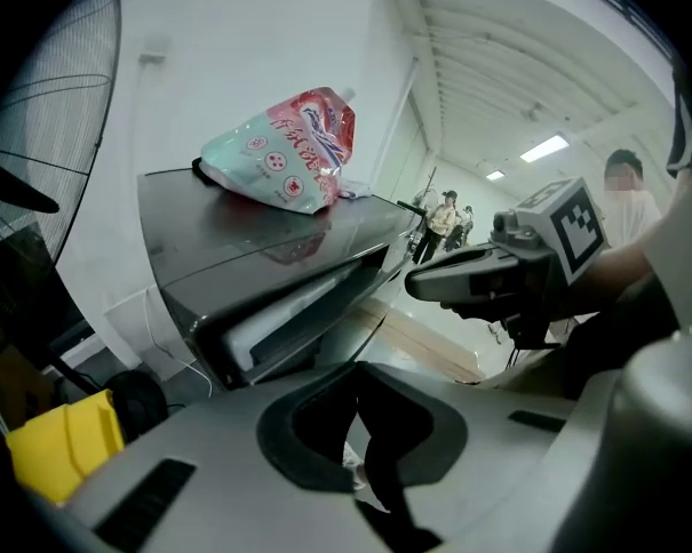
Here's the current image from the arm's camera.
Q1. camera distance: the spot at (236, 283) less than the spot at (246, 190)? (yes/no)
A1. Yes

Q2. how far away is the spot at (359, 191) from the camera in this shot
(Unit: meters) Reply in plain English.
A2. The range from the camera to the spot at (359, 191) is 0.396 metres.

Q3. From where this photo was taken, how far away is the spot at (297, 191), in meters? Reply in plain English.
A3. The distance from the camera to the spot at (297, 191) is 0.182 metres.

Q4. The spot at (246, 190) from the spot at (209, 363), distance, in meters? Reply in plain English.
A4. Taking depth into account, the spot at (246, 190) and the spot at (209, 363) are 0.169 metres apart.

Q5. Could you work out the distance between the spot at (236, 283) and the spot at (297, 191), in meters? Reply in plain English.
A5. A straight line from the spot at (236, 283) to the spot at (297, 191) would be 0.140 metres long.

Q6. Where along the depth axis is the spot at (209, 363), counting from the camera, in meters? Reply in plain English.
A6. The camera sees the spot at (209, 363) at a depth of 0.072 metres.

